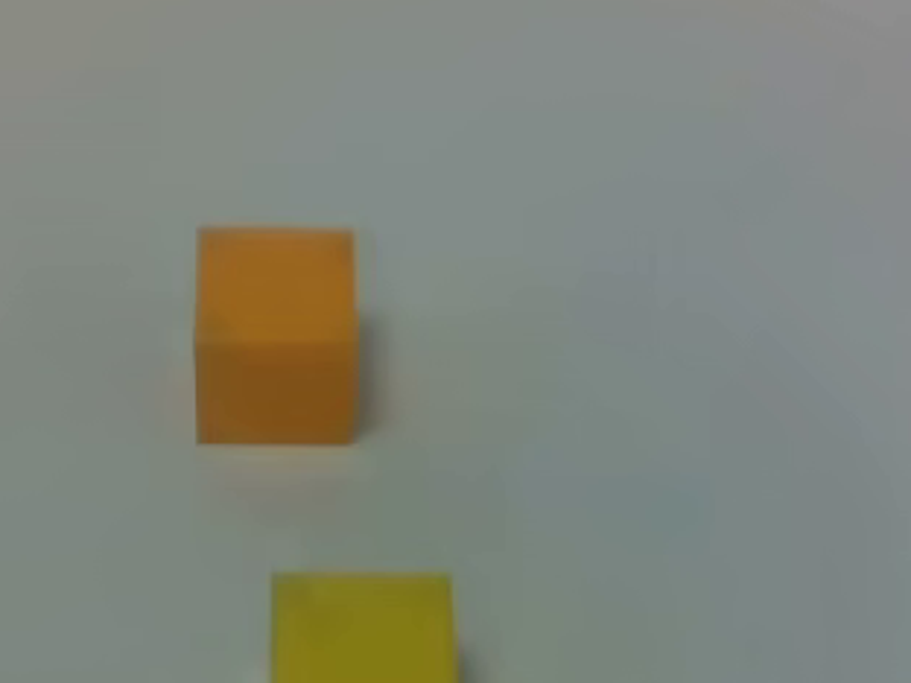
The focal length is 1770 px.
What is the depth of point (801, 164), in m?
0.566
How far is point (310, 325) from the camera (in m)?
0.448
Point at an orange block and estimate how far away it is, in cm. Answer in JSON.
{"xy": [281, 322], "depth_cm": 44.8}
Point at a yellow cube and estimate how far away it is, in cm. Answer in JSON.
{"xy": [366, 655], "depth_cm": 38.7}
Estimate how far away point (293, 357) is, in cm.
45.0
